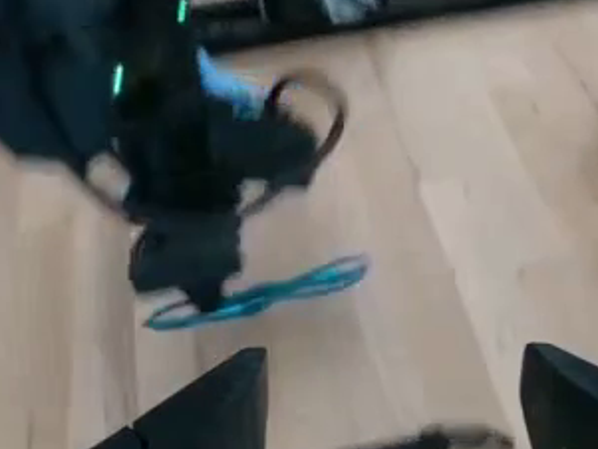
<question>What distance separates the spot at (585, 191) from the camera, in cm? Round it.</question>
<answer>51 centimeters</answer>
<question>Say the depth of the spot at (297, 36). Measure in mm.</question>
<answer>661 millimeters</answer>
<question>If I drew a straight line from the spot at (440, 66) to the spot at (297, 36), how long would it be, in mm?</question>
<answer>148 millimeters</answer>
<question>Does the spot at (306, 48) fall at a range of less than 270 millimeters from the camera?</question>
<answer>No</answer>
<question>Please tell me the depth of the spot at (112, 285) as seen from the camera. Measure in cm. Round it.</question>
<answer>49 centimeters</answer>
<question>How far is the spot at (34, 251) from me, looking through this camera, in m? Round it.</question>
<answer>0.52 meters</answer>
